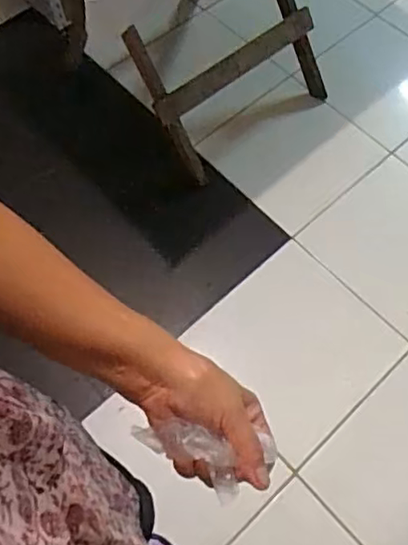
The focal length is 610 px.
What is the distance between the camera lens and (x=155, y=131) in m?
1.612

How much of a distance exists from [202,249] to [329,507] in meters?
0.634

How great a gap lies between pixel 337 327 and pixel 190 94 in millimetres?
668

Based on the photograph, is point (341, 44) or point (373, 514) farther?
point (341, 44)

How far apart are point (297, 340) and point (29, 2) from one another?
129.0cm

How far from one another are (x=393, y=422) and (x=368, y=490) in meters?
0.150

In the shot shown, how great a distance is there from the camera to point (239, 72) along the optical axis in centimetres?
148.6

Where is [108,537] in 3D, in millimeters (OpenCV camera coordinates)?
(-76, 214, 530)

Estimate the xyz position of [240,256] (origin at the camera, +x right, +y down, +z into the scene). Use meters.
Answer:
(0.089, -0.040, 1.486)

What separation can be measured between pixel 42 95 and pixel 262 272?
850 mm

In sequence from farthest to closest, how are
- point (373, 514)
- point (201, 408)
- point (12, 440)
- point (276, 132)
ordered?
point (276, 132), point (373, 514), point (201, 408), point (12, 440)

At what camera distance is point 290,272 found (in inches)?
57.71

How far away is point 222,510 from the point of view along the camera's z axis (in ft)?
4.170

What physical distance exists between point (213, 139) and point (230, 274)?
39.4 centimetres

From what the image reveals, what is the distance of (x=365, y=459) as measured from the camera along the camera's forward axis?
1.304 m

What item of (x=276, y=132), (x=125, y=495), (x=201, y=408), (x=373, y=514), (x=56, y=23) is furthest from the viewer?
(x=56, y=23)

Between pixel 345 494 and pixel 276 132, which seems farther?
pixel 276 132

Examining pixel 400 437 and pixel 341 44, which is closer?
pixel 400 437

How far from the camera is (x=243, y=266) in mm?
1481

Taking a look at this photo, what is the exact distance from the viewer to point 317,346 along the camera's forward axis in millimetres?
1409

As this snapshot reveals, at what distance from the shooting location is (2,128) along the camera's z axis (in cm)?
177.2

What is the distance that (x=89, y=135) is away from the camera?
168.1cm

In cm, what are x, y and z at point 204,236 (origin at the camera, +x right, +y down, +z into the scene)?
(0.1, -9.0, 151.1)
